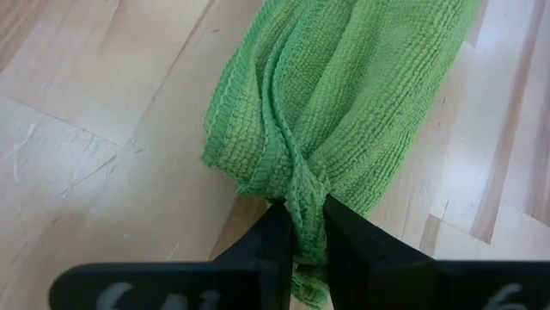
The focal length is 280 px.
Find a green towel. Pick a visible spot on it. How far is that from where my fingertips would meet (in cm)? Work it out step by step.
Where the fingertips would meet: pixel (303, 207), depth ≈ 11.0 cm
Green towel: pixel (334, 95), depth ≈ 11.5 cm
Forward = object depth − fingertip depth = 11.5 − 11.0 = 0.5 cm
Right of the fingertips ≈ 1.4 cm
Down from the fingertips ≈ -4.5 cm
Total distance = √(forward² + right² + down²) = √(0.5² + 1.4² + (-4.5)²) = 4.7 cm
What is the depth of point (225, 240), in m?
0.106
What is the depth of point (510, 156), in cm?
15.6
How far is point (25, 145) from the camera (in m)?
0.089
